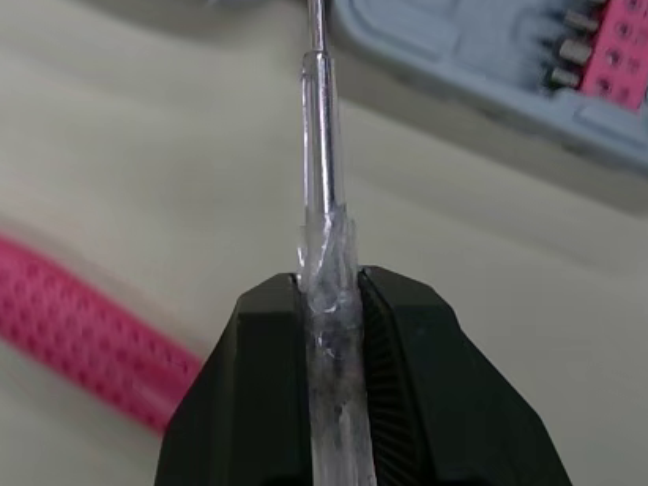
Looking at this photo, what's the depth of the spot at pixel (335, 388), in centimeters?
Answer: about 8.9 centimeters
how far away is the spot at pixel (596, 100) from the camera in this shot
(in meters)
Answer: about 0.152 meters
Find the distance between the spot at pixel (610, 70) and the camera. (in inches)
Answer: about 6.0 inches
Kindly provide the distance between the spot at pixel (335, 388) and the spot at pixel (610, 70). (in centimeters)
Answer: about 11.2 centimeters
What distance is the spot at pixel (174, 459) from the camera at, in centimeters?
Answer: about 6.2 centimeters
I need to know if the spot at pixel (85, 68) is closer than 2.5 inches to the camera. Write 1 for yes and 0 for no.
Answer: 0
